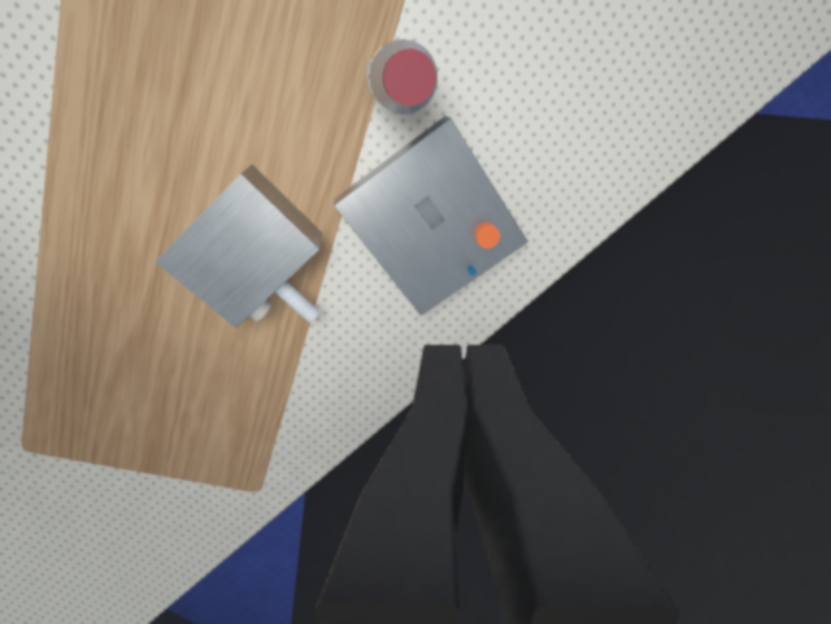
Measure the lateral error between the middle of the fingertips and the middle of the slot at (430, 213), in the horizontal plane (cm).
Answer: 5.9
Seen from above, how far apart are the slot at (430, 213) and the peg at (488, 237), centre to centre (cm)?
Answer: 5.1
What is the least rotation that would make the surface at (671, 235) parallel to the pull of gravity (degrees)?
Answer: 0
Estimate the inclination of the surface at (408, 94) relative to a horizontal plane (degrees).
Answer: 0
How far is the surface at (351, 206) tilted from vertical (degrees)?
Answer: 90
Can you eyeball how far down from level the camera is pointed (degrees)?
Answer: 66
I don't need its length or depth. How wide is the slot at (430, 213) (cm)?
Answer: 1.3
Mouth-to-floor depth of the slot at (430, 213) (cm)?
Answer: 1.6
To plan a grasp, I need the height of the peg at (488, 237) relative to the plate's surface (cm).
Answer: 1.0
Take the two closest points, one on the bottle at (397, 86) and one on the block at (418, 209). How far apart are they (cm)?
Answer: 2.5
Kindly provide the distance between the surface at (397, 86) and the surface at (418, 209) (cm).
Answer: 15.2
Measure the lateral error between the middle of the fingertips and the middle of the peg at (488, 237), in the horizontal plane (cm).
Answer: 10.7
